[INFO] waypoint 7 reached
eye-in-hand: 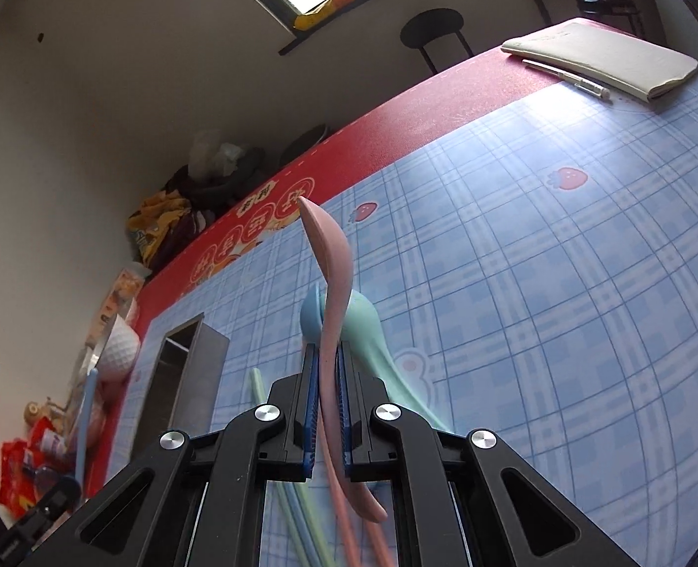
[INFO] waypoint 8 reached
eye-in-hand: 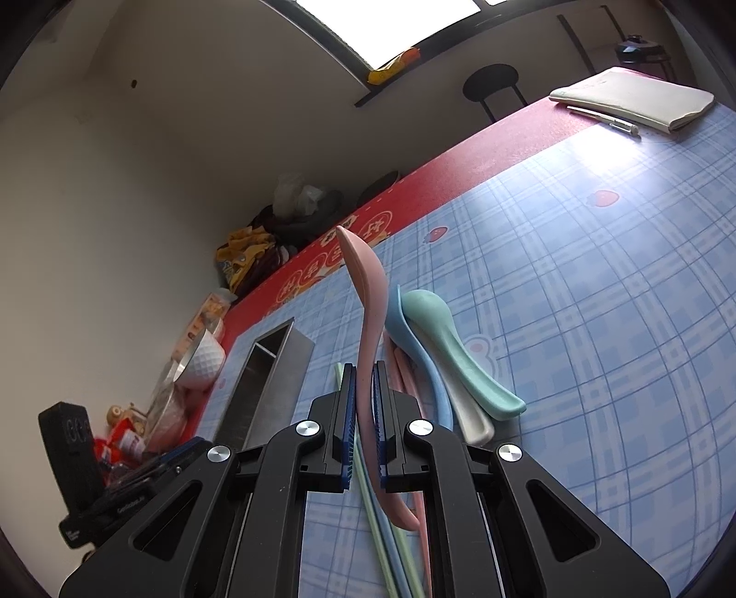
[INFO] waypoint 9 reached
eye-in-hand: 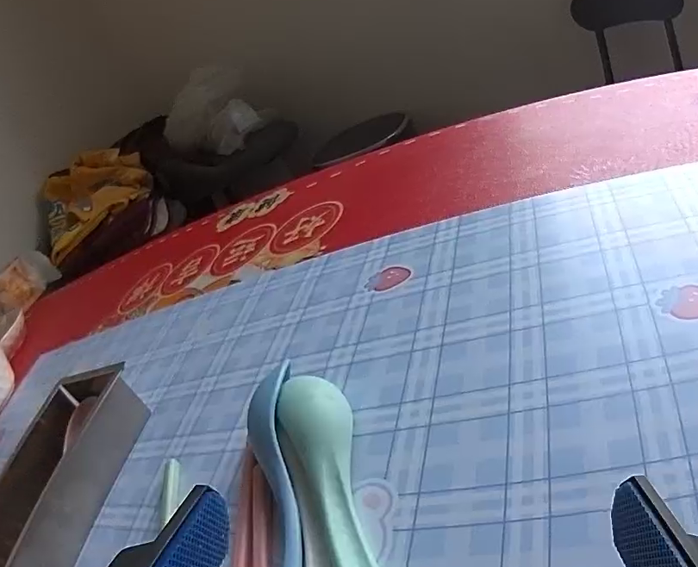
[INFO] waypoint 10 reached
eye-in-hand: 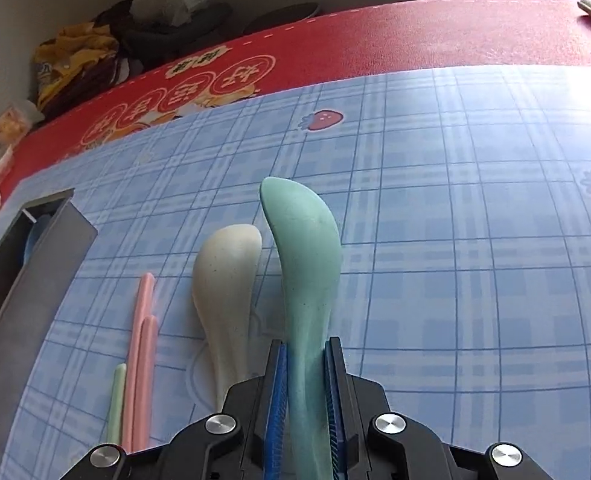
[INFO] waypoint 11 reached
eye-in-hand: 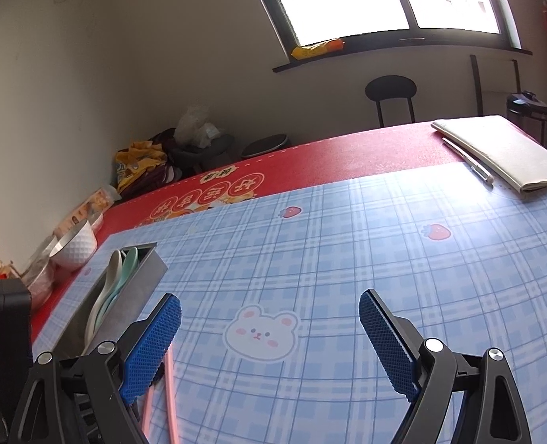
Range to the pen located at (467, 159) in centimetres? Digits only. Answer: 26.0
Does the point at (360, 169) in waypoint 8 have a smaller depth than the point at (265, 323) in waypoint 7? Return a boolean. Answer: false
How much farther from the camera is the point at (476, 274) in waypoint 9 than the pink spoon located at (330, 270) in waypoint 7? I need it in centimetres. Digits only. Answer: 17.5
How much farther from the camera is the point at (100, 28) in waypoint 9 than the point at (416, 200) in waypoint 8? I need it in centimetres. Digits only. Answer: 87.9
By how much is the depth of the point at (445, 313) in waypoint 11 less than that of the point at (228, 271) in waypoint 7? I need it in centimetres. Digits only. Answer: 25.7
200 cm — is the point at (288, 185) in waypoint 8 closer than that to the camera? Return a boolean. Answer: true
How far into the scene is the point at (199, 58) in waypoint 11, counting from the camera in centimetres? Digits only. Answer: 104.4
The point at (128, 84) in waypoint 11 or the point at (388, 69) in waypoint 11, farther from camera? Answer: point at (128, 84) in waypoint 11
